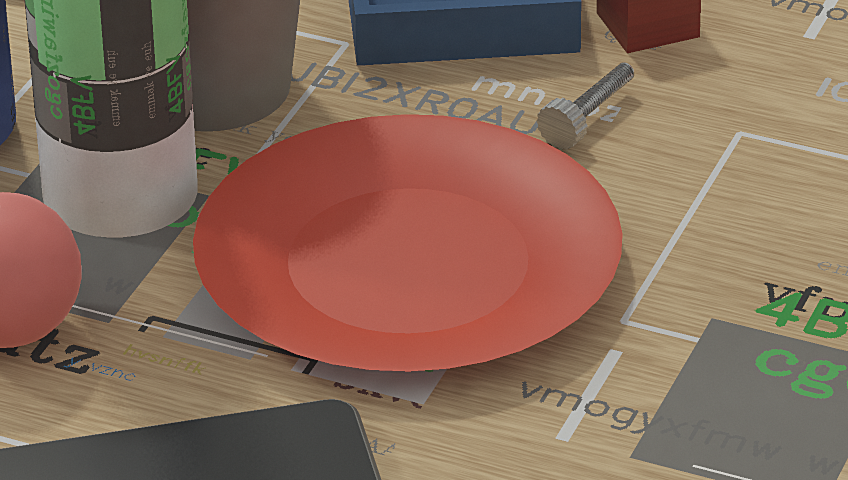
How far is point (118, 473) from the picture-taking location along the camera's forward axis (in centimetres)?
132.4

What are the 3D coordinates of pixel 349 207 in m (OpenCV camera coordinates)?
(-0.028, -0.012, 1.455)

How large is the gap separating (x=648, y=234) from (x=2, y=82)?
0.258m

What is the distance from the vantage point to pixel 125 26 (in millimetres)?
1393

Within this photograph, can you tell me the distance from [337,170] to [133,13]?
0.118 metres

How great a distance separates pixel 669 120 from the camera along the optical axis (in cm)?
150.6

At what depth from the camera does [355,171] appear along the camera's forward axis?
1466 mm

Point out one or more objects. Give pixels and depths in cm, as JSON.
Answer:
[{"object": "bolt", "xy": [571, 115], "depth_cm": 148.1}]

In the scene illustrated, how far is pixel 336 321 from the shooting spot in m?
1.397

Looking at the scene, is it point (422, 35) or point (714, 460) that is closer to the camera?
point (714, 460)

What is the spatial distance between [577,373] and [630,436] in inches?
1.58

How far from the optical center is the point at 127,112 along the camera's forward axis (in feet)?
4.643

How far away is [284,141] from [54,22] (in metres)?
0.120

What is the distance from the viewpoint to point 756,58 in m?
1.540

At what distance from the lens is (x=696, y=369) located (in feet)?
4.527

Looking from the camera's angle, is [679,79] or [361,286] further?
[679,79]

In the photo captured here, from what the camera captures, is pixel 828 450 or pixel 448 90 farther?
pixel 448 90

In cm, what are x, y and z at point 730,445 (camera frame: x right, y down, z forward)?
(10.8, 7.3, 134.5)
